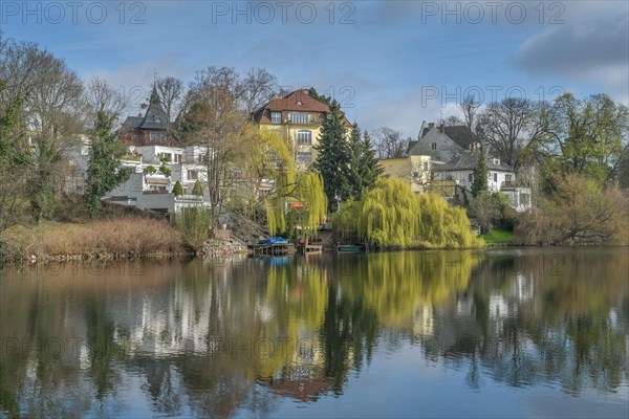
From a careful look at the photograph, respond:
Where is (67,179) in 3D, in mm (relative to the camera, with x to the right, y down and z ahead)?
(-16904, -2046, 49312)

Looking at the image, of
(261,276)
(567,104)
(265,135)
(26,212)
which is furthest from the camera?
(567,104)

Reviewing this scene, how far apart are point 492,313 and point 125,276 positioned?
17.5 m

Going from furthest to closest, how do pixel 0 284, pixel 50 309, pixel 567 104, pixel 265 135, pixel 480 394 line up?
pixel 567 104 → pixel 265 135 → pixel 0 284 → pixel 50 309 → pixel 480 394

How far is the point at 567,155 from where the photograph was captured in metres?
67.1

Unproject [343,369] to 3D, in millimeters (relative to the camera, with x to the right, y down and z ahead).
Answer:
(576, 3194, 14391)

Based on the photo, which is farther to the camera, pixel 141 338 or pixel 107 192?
pixel 107 192

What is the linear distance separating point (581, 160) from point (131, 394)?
6182cm

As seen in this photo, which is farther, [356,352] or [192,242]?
[192,242]

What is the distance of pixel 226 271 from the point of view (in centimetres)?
3534

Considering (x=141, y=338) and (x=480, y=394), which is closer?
(x=480, y=394)

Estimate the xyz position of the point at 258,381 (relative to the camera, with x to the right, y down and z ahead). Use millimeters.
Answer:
(-1046, 3218, 13438)

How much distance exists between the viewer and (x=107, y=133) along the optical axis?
47250mm

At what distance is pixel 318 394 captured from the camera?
1271cm

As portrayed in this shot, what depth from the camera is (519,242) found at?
199 feet

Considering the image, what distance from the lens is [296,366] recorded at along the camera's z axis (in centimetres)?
1465

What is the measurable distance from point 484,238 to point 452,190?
11.7m

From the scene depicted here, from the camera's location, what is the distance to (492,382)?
1346 cm

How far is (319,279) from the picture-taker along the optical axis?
104 ft

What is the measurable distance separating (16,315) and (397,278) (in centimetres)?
1688

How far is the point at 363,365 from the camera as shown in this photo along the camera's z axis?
580 inches

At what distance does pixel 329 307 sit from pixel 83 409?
37.9ft

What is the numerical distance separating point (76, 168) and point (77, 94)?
17.9 ft
